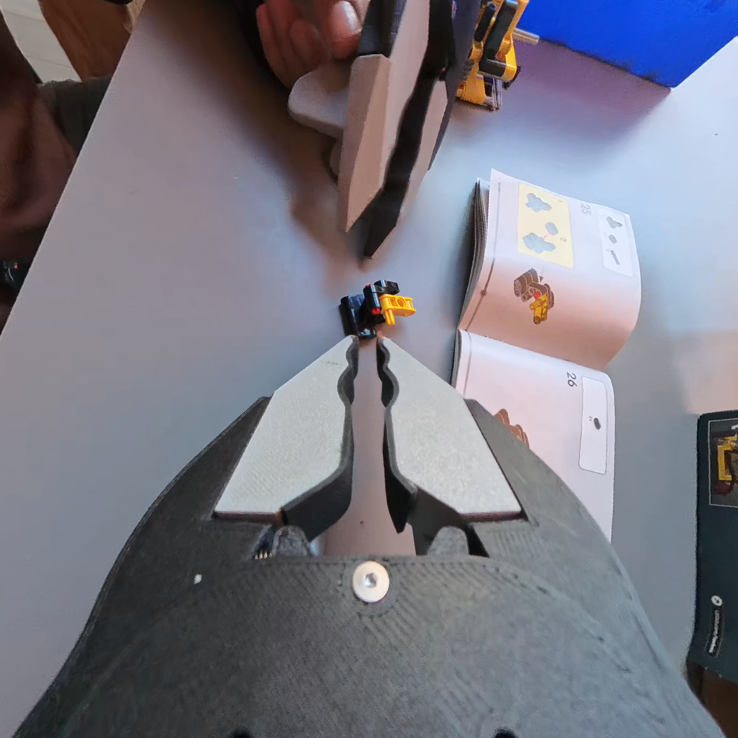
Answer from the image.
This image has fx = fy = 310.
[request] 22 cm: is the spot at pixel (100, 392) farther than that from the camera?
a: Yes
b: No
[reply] b: No
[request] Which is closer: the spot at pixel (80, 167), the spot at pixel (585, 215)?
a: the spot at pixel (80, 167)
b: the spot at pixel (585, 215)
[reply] a: the spot at pixel (80, 167)
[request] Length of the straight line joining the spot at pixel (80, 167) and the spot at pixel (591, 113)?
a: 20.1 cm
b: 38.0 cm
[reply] b: 38.0 cm
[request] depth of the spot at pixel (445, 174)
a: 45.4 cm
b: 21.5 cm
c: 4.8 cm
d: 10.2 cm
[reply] b: 21.5 cm
